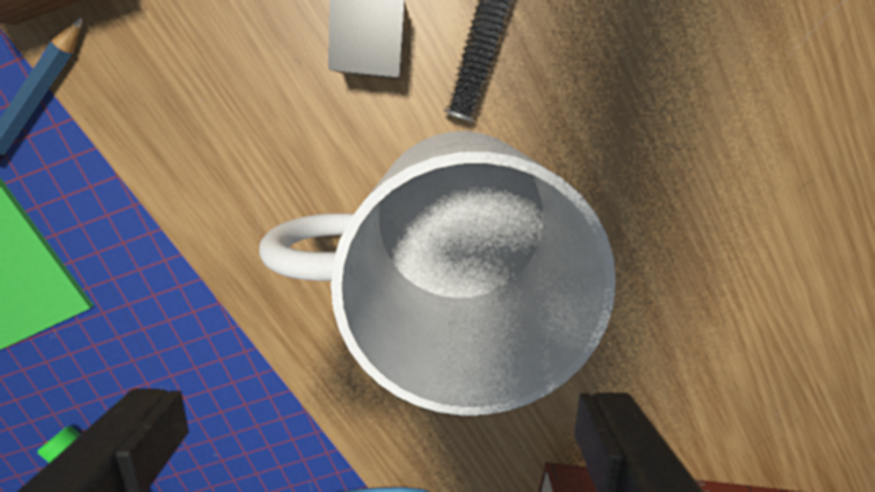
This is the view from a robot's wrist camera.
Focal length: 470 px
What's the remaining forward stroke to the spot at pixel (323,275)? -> Roughly 0.067 meters.
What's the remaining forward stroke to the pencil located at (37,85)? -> Roughly 0.148 meters.
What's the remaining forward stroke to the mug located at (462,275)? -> Roughly 0.147 meters.
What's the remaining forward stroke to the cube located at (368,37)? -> Roughly 0.125 meters.
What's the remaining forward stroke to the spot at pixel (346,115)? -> Roughly 0.154 meters.
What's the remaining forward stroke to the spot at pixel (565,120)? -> Roughly 0.152 meters.
